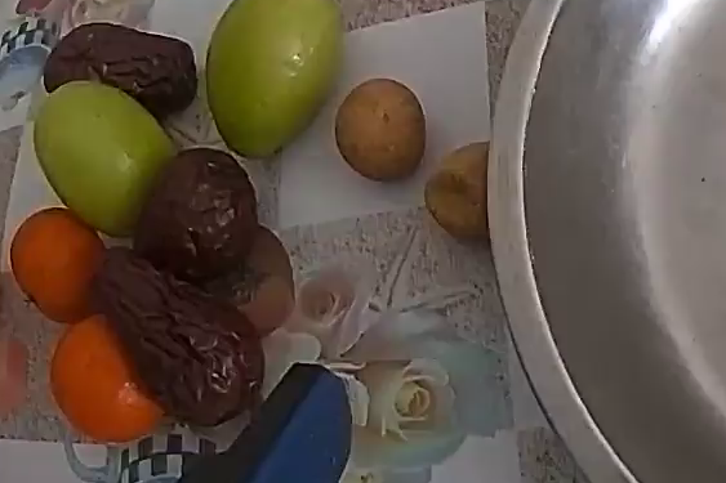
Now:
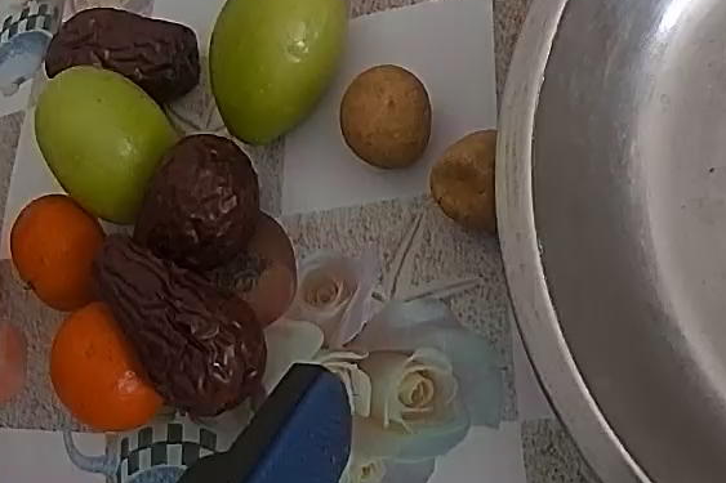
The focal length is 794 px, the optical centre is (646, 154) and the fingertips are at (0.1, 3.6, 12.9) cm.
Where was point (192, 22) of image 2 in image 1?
[189, 37]
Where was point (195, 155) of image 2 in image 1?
[193, 168]
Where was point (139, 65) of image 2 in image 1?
[137, 79]
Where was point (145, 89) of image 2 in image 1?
[142, 103]
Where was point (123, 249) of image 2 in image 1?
[122, 262]
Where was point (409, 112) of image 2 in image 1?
[403, 125]
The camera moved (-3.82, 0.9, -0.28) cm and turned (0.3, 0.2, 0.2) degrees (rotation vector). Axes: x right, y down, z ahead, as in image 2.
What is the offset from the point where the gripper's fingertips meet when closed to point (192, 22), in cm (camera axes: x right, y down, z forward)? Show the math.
In image 1: (189, 37)
Lens distortion: too large to triangulate
Estimated depth ≈ 23.4 cm
Right of the camera ≈ -15.3 cm
Down from the camera ≈ -4.5 cm
From the fingertips = (right, down, depth) − fingertips = (-15.3, -4.5, 23.4) − (0.1, 3.6, 12.9) = (-15.4, -8.1, 10.5) cm
Between the fingers? no
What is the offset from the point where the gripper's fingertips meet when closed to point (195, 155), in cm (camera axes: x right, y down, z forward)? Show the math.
In image 1: (193, 168)
Lens distortion: too large to triangulate
Estimated depth ≈ 18.3 cm
Right of the camera ≈ -11.8 cm
Down from the camera ≈ 0.0 cm
From the fingertips = (right, down, depth) − fingertips = (-11.8, 0.0, 18.3) − (0.1, 3.6, 12.9) = (-11.9, -3.6, 5.4) cm
Between the fingers? no
